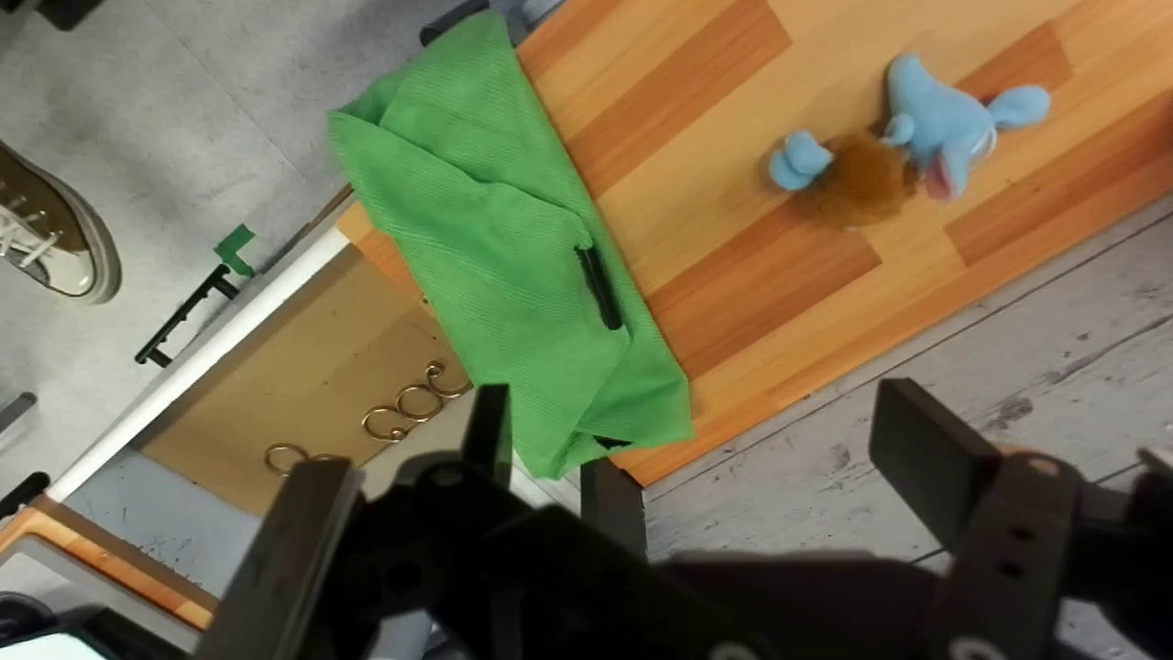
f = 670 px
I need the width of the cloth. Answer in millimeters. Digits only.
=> 98
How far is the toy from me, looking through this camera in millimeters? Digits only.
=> 293
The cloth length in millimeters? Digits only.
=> 232
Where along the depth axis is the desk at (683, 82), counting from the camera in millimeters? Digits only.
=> 297
